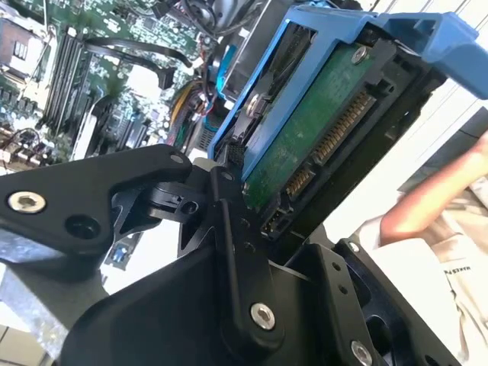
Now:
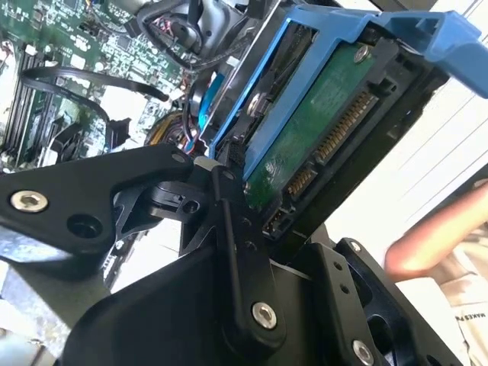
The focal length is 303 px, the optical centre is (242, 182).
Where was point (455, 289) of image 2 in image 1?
[444, 248]
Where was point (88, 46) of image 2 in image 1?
[118, 28]
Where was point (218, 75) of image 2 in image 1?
[231, 46]
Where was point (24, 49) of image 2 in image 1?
[66, 31]
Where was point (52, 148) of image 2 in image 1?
[93, 113]
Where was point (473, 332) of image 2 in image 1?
[459, 283]
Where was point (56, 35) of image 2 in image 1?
[91, 19]
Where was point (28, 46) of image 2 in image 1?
[70, 28]
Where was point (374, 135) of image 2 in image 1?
on the gripper
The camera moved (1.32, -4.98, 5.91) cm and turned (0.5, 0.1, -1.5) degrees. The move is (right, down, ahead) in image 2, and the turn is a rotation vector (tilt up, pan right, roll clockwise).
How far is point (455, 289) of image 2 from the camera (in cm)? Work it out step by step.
Same point in image 1: (444, 248)
Lens distortion: small
Without the rotation = (444, 248) rotated by (-0.5, -0.1, 1.5) degrees = (442, 256)
Parallax in y = 256 - 289 = -33 px
Pixels from centre = 256 - 182 = 74 px
Depth = (focal length · move down - pixels from centre · move ahead) / parallax = (303 · (-4.98) - 74 · 5.91) / (-33) = (-1508.94 - 437.34) / (-33) = -1946.28 / (-33) = 59.0 cm
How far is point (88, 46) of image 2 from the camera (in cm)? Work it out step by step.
Same point in image 1: (118, 28)
Lens distortion: small
Without the rotation = (118, 28) rotated by (-0.5, -0.1, 1.5) degrees = (122, 28)
Parallax in x = 122 - 88 = 34 px
Pixels from centre = 122 - 242 = -120 px
Depth = (focal length · move right - pixels from centre · move ahead) / parallax = (303 · 1.32 - (-120) · 5.91) / 34 = (399.96 - (-709.2)) / 34 = 1109.16 / 34 = 32.6 cm
